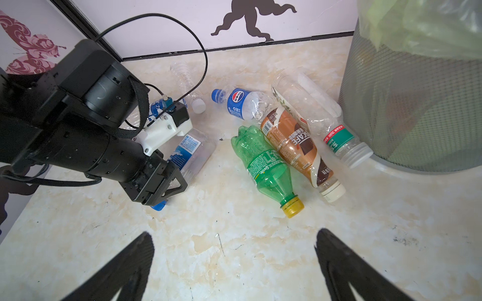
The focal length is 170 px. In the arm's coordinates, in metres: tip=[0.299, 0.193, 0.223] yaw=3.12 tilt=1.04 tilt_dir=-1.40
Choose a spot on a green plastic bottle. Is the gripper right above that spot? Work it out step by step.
Green plastic bottle: pixel (263, 161)
Going straight down, the gripper lands at: (272, 247)
Error right in the image: about 0.007 m, ignoring height (the point only appears left of the landing spot because of the viewpoint)
Error up in the image: about 0.108 m
Image right, in the arm's axes = (cos(yaw), sin(yaw)) = (cos(3.12), sin(3.12)) = (-1.000, 0.022)
Image up, in the arm's axes = (-sin(yaw), cos(yaw)) = (-0.022, -1.000)
Move = error right * image right + error up * image up = 0.007 * (-1.000, 0.022) + 0.108 * (-0.022, -1.000) = (-0.009, -0.108) m
Goal = tip + move = (0.299, 0.193) + (-0.009, -0.108) = (0.290, 0.085) m
Length of the move = sqrt((-0.009)^2 + (-0.108)^2) = 0.108 m
Lined up (within 0.02 m)? 0.108 >= 0.02, so no
